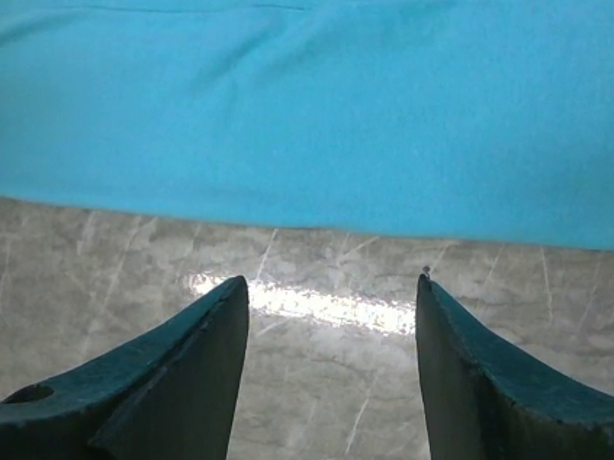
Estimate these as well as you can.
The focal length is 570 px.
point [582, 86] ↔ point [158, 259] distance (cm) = 22.0
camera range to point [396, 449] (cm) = 26.3
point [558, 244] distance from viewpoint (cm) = 22.3
